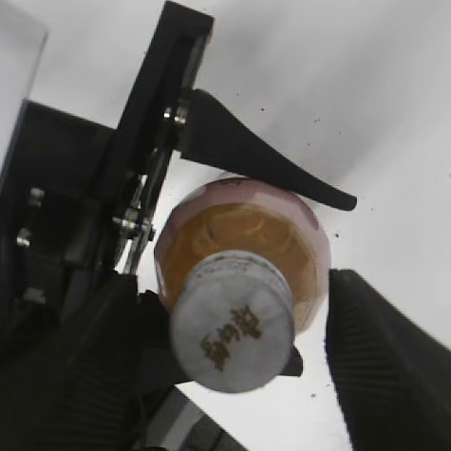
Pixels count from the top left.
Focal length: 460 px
The gripper tips — how far from the white-grey cap seen at <232, 322>, in centimeters? Leave out the unit. 1.5
